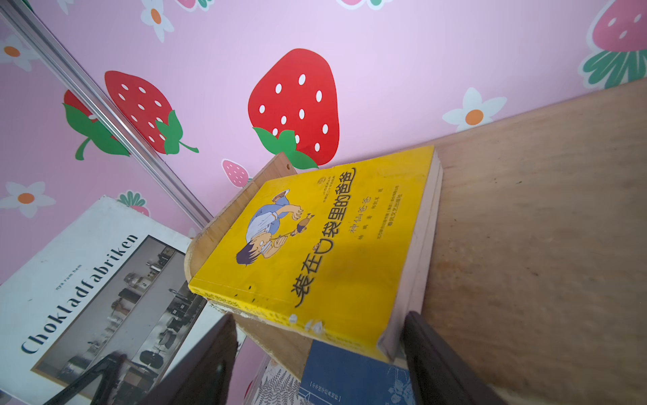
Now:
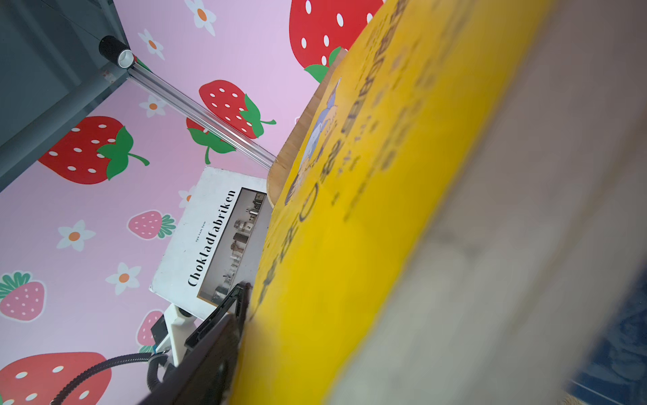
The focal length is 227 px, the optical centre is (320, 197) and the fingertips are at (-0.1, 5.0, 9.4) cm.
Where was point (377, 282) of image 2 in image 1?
out of view
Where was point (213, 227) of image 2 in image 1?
[91, 275]
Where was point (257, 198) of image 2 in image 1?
[165, 252]
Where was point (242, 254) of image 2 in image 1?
[126, 316]
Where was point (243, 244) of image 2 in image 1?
[131, 304]
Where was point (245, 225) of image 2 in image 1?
[139, 281]
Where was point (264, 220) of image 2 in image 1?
[168, 281]
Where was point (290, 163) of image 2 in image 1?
[219, 237]
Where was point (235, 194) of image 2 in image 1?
[136, 240]
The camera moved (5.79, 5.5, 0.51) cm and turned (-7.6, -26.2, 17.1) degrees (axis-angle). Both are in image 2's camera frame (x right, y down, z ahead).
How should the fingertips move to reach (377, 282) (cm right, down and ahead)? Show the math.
In image 1: out of view, so can't triangulate
Estimated depth ≈ 4.6 cm
Right of the camera = (x - centre x) × depth / focal length = (377 - 320) × 4.6 / 227 = 1.2 cm
Down from the camera = (y - centre y) × depth / focal length = (282 - 197) × 4.6 / 227 = 1.7 cm
From the fingertips = (right, down, depth) - fingertips = (1.2, 1.7, 4.6) - (-0.1, 5.0, 9.4) = (1.3, -3.3, -4.8) cm
If I closed now, would that point be between the fingertips? no
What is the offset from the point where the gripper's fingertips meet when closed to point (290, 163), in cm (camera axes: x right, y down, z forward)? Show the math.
In image 1: (219, 237)
Lens distortion: small, but non-square pixels can throw off triangulation
Estimated depth ≈ 26.4 cm
Right of the camera ≈ -3.4 cm
Down from the camera ≈ -3.8 cm
From the fingertips = (right, down, depth) - fingertips = (-3.4, -3.8, 26.4) - (-0.1, 5.0, 9.4) = (-3.3, -8.8, 17.0) cm
If I closed now, would that point be between the fingertips? no
